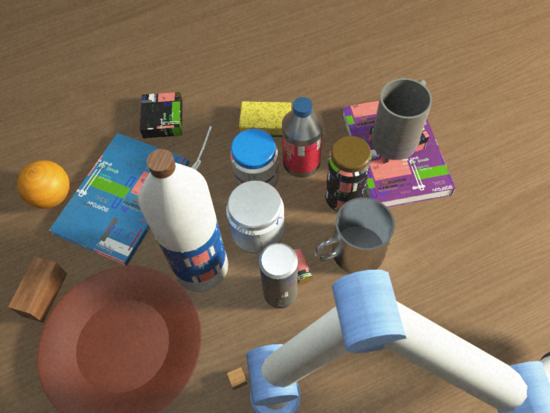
Prompt: The block at pixel x=38, y=290 and the bottle at pixel x=302, y=139: distance?
Response: 18.3 inches.

Prompt: Looking at this photo, what's the depth of the mug at pixel x=397, y=129?
Response: 32.9 inches.

Prompt: Distance of the block at pixel x=38, y=290 from the lens?
Response: 32.7 inches.

Prompt: camera to the sponge at pixel x=263, y=116 distance pls
Response: 39.3 inches.

